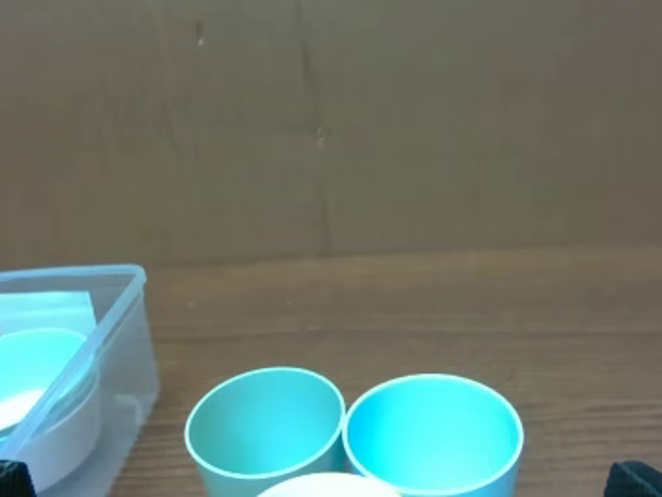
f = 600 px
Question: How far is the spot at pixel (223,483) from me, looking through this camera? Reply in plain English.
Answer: The depth of the spot at pixel (223,483) is 9.7 in.

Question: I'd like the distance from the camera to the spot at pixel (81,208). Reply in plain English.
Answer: The picture puts the spot at pixel (81,208) at a depth of 25.7 in.

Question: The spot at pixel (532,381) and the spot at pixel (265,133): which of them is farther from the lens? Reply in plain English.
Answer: Comparing the spot at pixel (532,381) with the spot at pixel (265,133), the object at greater depth is the spot at pixel (265,133).

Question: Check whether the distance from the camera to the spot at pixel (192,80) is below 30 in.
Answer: yep

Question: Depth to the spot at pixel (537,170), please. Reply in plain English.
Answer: In camera coordinates, the spot at pixel (537,170) has a depth of 22.5 in.

